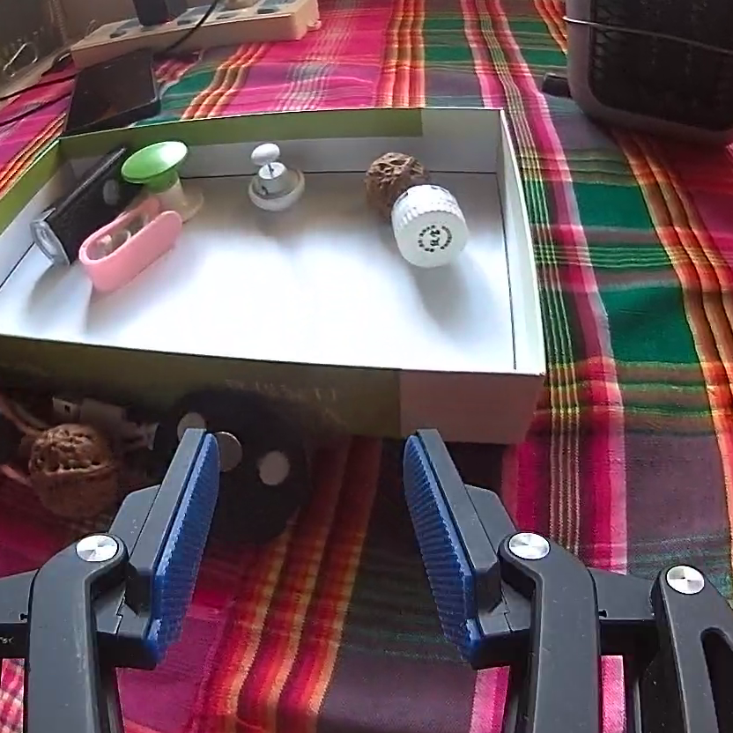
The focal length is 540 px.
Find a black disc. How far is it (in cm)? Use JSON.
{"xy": [263, 477], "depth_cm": 14.4}
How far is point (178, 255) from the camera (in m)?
0.238
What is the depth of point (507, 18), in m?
0.420
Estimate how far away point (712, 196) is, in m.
0.214
